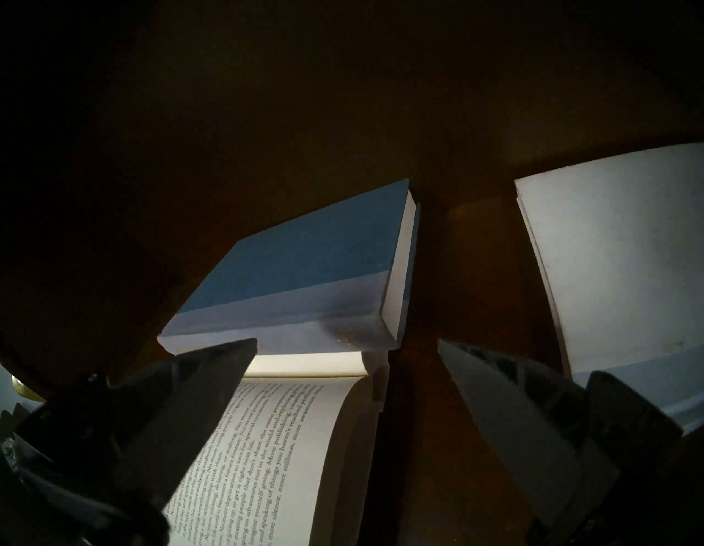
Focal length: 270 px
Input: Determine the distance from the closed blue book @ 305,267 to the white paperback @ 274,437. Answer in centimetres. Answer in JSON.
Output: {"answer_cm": 11.7}
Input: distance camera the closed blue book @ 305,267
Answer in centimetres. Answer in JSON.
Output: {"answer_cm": 20.5}
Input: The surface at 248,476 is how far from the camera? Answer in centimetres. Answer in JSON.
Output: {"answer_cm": 12.1}
